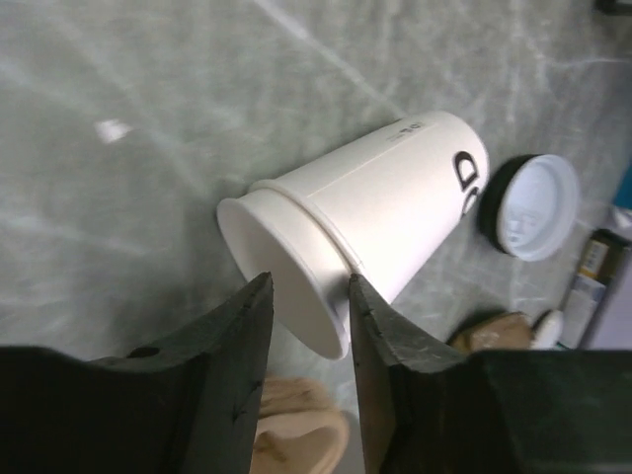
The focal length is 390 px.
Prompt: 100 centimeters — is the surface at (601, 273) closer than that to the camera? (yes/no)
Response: Yes.

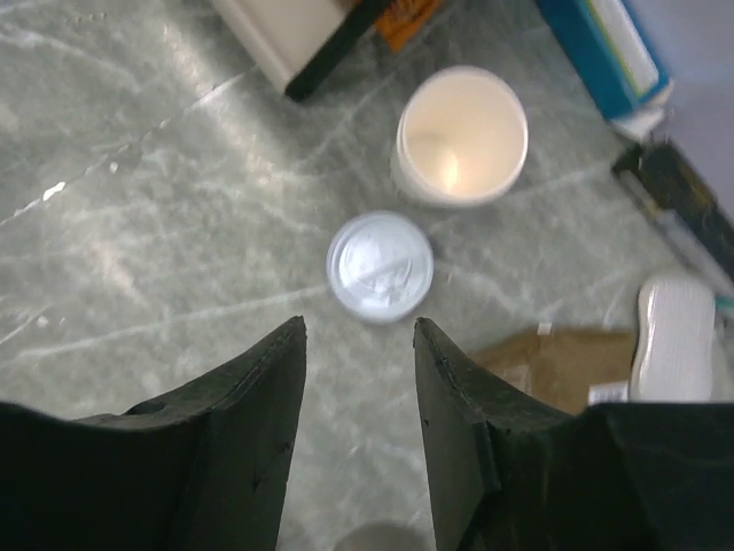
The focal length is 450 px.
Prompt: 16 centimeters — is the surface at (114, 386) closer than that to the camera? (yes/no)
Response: No.

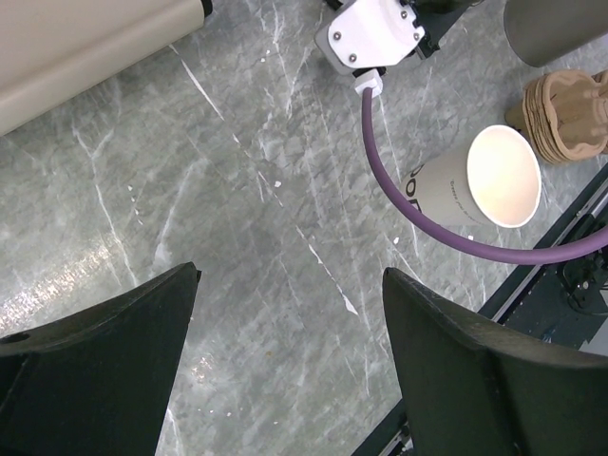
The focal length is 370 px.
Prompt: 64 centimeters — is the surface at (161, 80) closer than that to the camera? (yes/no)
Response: Yes.

